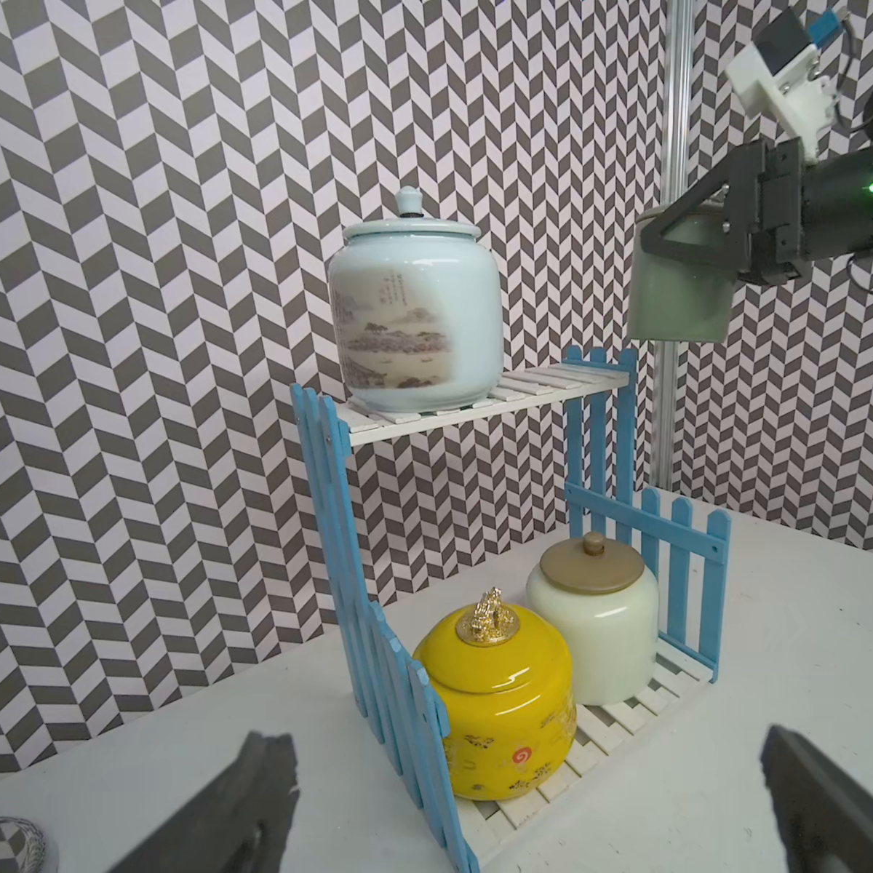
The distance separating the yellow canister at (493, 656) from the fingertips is 278mm.
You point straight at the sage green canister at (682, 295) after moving 131mm to the right and 33mm up.
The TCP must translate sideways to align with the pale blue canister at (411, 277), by 58mm to the left.
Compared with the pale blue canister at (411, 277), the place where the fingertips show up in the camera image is lower.
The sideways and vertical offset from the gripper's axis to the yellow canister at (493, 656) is 8mm to the left and 191mm down.
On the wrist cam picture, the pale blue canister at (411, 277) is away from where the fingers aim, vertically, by 50mm up.
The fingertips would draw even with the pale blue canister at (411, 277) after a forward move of 266mm.
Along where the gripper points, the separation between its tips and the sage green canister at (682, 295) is 312mm.
